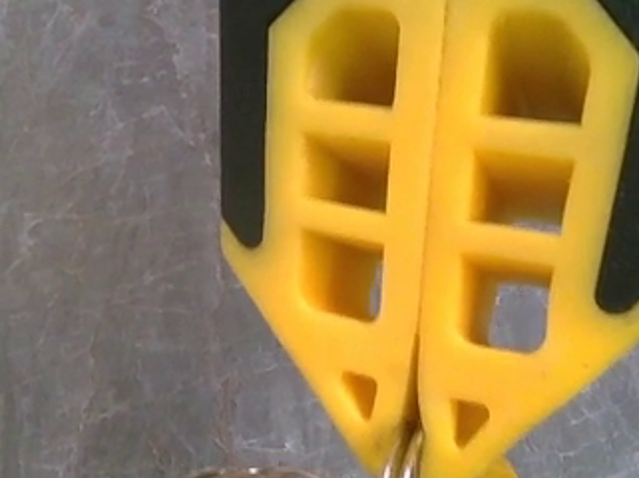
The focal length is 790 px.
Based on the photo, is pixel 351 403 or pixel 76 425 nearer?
pixel 351 403

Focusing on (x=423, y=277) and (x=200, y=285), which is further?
(x=200, y=285)

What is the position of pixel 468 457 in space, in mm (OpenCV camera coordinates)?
(18, 26, 93)

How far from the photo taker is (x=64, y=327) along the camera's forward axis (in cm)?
33.3

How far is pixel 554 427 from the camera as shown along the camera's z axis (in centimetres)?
28.0

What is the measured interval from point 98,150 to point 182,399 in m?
0.15

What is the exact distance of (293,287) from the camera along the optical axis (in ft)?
0.32

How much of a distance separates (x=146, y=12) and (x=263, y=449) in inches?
11.15

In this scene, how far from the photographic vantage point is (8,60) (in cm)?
45.0

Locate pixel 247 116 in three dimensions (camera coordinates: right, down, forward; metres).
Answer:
(-0.009, -0.014, 0.095)

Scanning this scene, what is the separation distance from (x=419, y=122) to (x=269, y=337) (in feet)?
0.79

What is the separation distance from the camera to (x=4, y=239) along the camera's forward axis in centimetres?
36.8

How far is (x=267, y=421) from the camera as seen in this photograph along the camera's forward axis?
11.63 inches

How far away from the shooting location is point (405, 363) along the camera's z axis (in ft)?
0.30

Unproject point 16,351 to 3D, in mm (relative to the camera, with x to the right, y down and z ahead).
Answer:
(-128, 48, 328)

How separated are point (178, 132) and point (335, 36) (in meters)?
0.32

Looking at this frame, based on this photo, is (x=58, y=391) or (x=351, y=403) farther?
(x=58, y=391)

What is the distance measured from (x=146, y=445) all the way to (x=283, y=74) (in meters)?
0.23

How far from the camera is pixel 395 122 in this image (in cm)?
8.8

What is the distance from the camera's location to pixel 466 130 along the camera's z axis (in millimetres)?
85

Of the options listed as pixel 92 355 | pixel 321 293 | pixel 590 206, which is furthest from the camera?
pixel 92 355

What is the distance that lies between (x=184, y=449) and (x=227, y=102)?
22.2 cm

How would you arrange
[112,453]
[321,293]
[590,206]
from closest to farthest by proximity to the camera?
1. [590,206]
2. [321,293]
3. [112,453]
